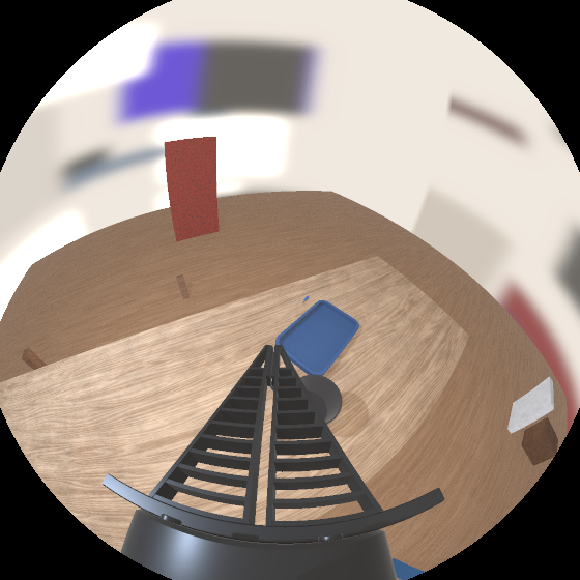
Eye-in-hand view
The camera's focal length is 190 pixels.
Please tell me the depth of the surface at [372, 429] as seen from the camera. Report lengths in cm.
About 29.6 centimeters.
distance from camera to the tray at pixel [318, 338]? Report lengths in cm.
About 45.5 centimeters.
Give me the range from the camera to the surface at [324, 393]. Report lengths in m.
About 0.327 meters.
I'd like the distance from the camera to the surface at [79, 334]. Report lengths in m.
About 1.064 meters.
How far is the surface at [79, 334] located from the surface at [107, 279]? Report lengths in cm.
About 84.4 centimeters.
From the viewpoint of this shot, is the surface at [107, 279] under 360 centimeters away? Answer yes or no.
Yes.
